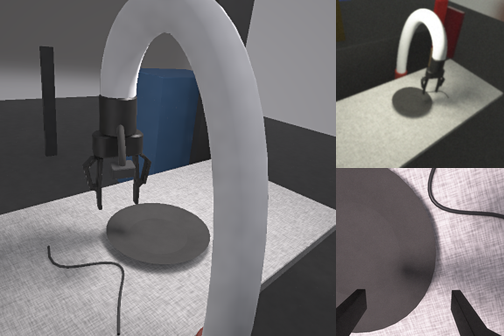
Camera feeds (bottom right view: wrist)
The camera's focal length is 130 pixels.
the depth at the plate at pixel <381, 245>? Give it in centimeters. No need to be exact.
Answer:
19 centimeters
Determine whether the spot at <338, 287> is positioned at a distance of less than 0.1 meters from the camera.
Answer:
no
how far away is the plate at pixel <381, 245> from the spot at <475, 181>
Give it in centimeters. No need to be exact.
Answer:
16 centimeters
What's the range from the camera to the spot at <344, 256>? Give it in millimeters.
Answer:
195 millimeters
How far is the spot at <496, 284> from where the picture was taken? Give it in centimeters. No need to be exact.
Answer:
20 centimeters
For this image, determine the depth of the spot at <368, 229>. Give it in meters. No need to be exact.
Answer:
0.19 meters
